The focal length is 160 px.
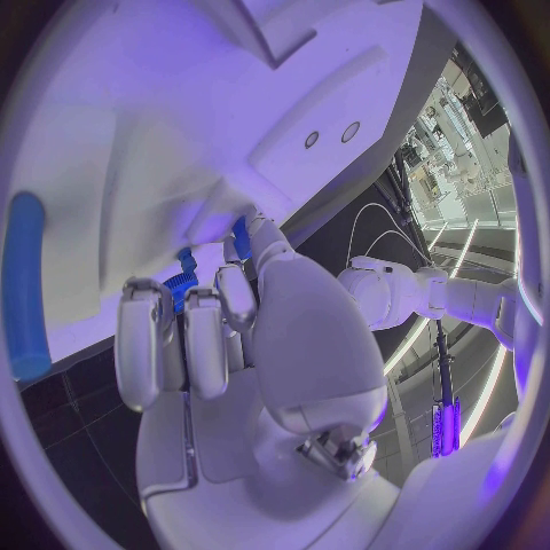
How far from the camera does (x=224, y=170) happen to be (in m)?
0.082

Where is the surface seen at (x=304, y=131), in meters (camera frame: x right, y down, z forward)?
(0.022, -0.072, 0.080)

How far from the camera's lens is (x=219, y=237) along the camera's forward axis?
0.439 feet

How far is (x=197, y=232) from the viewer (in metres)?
0.107

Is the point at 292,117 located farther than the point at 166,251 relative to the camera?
No

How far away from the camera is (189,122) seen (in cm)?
4.6

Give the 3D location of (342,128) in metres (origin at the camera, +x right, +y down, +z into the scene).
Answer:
(0.058, -0.094, 0.095)

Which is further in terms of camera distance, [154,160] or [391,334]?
[391,334]

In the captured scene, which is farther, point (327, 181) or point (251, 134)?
point (327, 181)

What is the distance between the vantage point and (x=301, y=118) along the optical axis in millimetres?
71

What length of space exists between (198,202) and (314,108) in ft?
0.278

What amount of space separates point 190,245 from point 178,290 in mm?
51

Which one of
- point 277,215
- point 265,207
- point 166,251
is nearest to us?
point 166,251

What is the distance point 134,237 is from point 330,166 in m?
0.189

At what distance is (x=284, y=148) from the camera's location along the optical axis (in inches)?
3.39

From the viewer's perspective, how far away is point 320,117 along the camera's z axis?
7.5 centimetres

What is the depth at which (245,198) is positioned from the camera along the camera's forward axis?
11.5 centimetres

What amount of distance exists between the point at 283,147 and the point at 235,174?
0.034m

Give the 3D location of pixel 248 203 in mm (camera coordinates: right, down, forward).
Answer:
(-18, -47, 121)

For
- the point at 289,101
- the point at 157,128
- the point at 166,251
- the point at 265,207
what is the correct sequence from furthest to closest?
1. the point at 265,207
2. the point at 166,251
3. the point at 289,101
4. the point at 157,128

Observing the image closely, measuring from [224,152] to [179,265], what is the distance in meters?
0.104

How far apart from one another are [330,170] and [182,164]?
163 mm

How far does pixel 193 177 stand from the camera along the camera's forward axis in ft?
0.234
